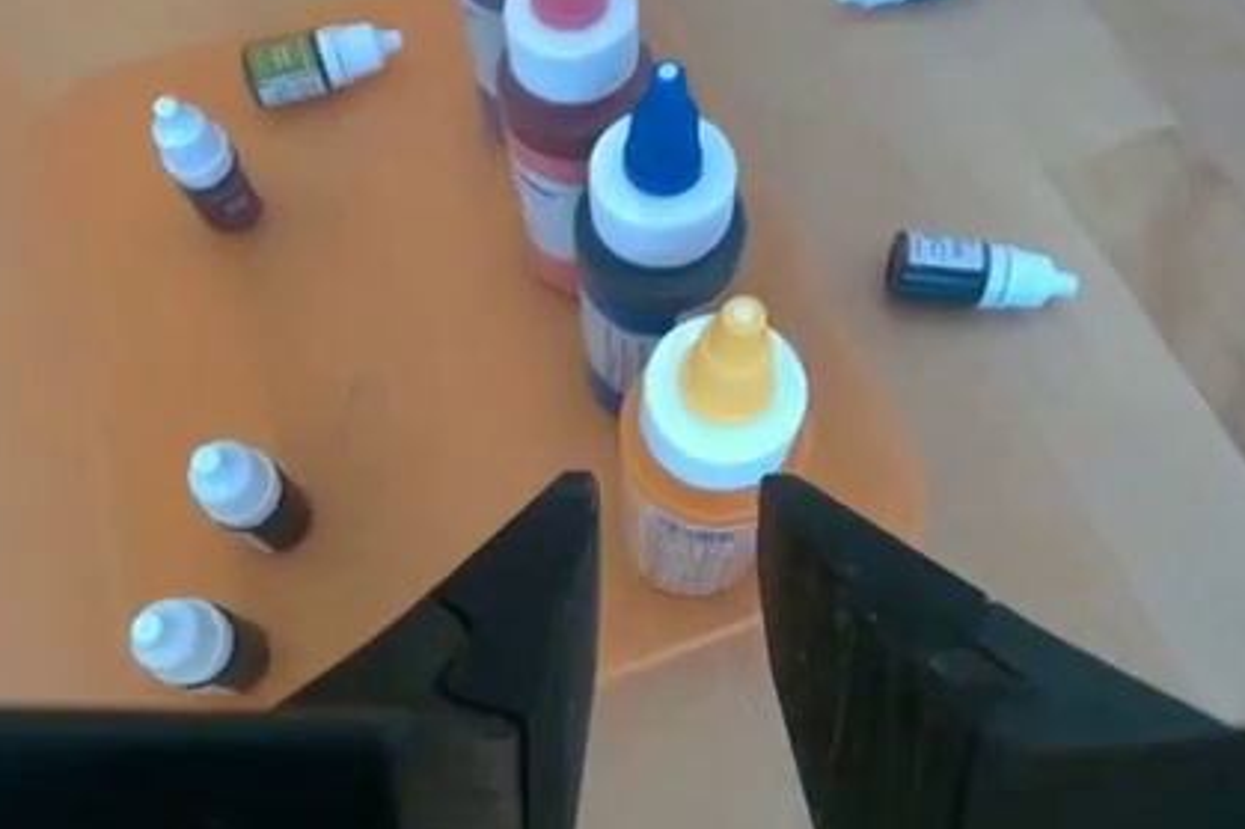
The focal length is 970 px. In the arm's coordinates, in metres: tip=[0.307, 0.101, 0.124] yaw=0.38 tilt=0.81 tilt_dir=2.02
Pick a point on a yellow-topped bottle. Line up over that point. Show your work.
Yellow-topped bottle: at (705, 450)
Where the gripper would land: (679, 695)
Error right in the picture: about 0.004 m
Error up in the picture: about 0.026 m
Picture right, in the arm's axes = (cos(yaw), sin(yaw)) = (cos(0.38), sin(0.38)) = (0.929, 0.371)
Picture up, in the arm's axes = (-sin(yaw), cos(yaw)) = (-0.371, 0.929)
Move = error right * picture right + error up * picture up = 0.004 * (0.929, 0.371) + 0.026 * (-0.371, 0.929) = (-0.006, 0.026) m
Target = tip + move = (0.307, 0.101) + (-0.006, 0.026) = (0.301, 0.127) m
Distance to move = sqrt((-0.006)^2 + 0.026^2) = 0.027 m
Lined up already (within 0.02 m)? 0.027 >= 0.02, so no
